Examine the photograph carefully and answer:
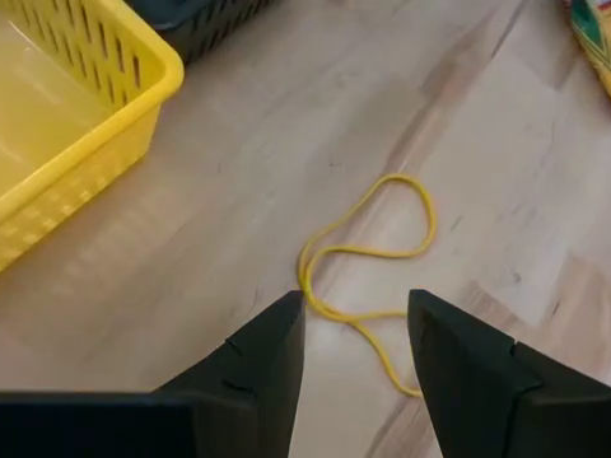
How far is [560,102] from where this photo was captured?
221 mm

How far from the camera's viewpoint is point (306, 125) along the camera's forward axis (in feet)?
0.59

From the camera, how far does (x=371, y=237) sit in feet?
0.57

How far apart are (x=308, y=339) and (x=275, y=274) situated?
0.03 metres

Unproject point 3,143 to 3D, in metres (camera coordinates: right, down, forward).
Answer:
(-0.106, -0.030, 0.148)

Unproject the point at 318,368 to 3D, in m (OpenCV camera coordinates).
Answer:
(0.005, 0.053, 0.156)

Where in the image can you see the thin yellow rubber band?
(359, 249)

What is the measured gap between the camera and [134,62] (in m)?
0.12

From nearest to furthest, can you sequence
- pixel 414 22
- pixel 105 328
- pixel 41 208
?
pixel 41 208 < pixel 105 328 < pixel 414 22

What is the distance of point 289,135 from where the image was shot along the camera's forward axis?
176mm

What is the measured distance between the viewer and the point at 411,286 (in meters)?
0.17

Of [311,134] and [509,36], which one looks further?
[509,36]

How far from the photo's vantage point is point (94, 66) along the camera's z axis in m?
0.14

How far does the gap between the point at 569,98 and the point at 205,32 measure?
19.7 cm

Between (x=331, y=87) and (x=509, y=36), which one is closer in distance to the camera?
(x=331, y=87)

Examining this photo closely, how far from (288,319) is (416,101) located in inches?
5.88

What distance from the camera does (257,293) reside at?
0.516ft

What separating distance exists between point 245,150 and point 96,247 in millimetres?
66
